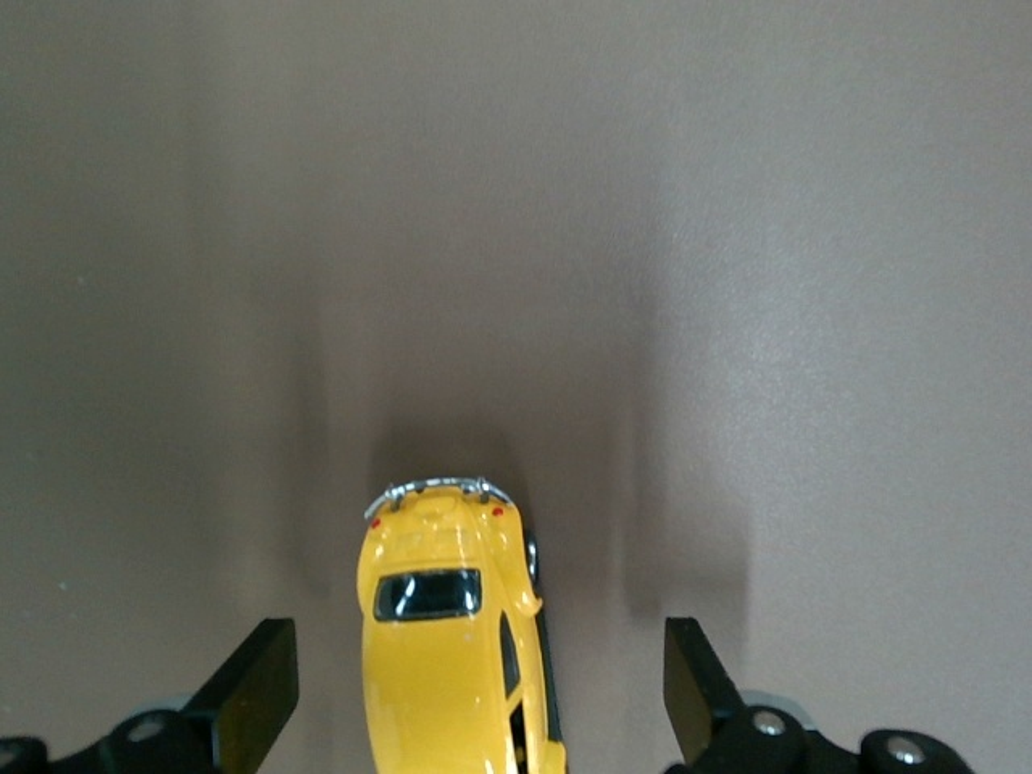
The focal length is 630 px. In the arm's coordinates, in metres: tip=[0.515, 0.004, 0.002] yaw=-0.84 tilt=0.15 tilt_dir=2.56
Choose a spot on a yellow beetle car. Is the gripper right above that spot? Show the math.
Yellow beetle car: at (457, 669)
Going straight down, the gripper lands at: (481, 630)
Gap right in the picture ≈ -0.001 m
Gap up in the picture ≈ 0.001 m
Picture right, in the arm's axes = (cos(yaw), sin(yaw)) = (cos(-0.84), sin(-0.84)) = (0.667, -0.745)
Picture up, in the arm's axes = (-sin(yaw), cos(yaw)) = (0.745, 0.667)
Move = gap right * picture right + gap up * picture up = -0.001 * (0.667, -0.745) + 0.001 * (0.745, 0.667) = (0.000, 0.001) m
New position = tip + move = (0.515, 0.004) + (0.000, 0.001) = (0.515, 0.005) m
Length of the move = sqrt(0.000^2 + 0.001^2) = 0.001 m
Lined up (within 0.02 m)? 0.001 < 0.02, so yes
